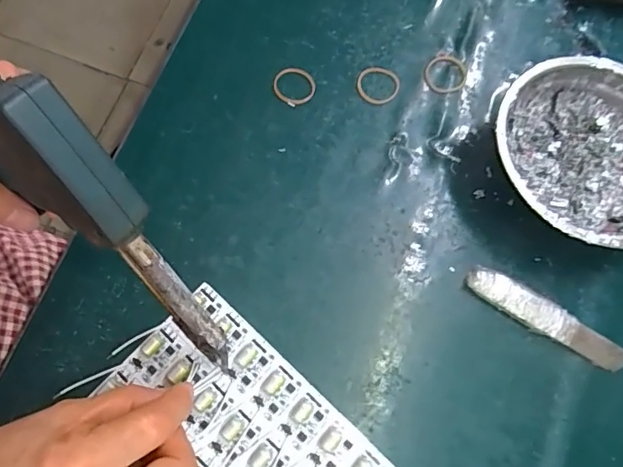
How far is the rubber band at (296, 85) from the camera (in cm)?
35.6
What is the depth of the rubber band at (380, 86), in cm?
35.7
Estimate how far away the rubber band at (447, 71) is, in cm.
35.8
